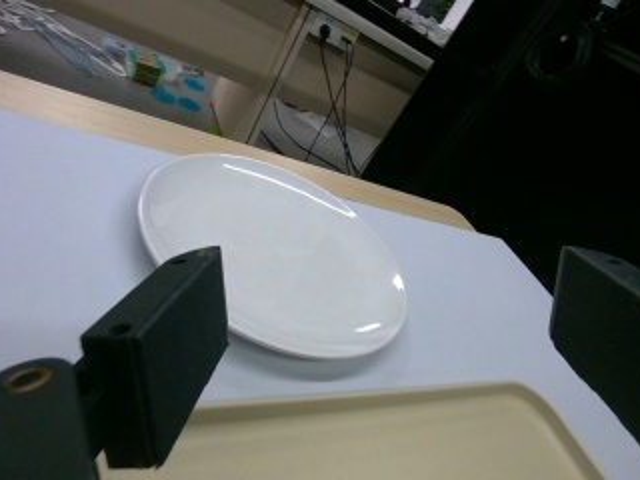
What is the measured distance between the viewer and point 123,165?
0.321 meters

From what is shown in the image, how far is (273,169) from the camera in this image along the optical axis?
39.0 cm

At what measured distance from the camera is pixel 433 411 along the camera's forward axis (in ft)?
0.912

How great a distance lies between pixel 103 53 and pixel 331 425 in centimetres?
232.6

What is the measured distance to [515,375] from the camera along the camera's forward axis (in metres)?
0.360

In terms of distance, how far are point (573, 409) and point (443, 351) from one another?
0.458 feet

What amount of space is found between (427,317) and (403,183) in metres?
1.167

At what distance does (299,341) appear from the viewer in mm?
262

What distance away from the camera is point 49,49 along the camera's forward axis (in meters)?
1.958

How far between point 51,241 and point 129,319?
20.8cm

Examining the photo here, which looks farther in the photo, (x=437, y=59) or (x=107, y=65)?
(x=107, y=65)

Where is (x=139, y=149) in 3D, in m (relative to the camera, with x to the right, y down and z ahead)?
(-0.139, -0.070, 0.347)

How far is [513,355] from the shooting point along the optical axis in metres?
0.384

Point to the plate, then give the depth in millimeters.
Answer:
(275,253), 328 millimeters

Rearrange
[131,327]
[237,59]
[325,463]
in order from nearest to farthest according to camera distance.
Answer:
[131,327]
[325,463]
[237,59]

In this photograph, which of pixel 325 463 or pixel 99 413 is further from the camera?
pixel 325 463

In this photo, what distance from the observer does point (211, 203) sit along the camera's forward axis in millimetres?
335

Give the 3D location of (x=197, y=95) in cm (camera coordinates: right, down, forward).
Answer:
(-59.2, -70.5, 216.0)
